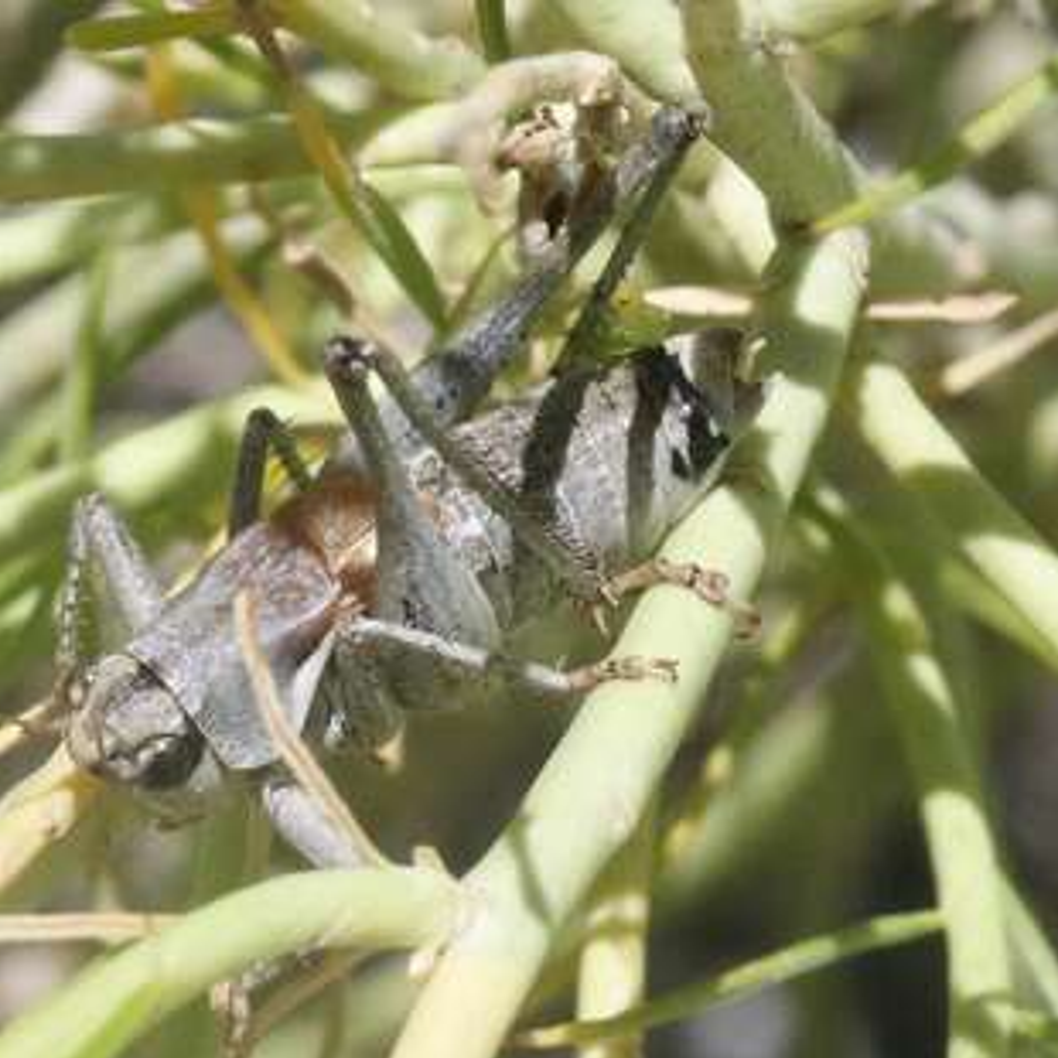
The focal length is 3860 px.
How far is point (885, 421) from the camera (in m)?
0.164
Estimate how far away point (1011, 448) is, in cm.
21.4
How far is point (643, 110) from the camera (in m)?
0.155
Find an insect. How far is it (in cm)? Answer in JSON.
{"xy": [407, 540], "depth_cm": 16.7}
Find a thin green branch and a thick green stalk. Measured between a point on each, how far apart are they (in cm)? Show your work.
Thin green branch: at (742, 981), depth ~ 15.3 cm
Thick green stalk: at (1001, 547), depth ~ 15.6 cm
Offset across the image ~ 2.0 cm
Depth offset = 15.6 - 15.3 = 0.3 cm
Straight-line distance = sqrt(offset across the image**2 + depth offset**2) = sqrt(2.0**2 + 0.3**2) = 2.0 cm
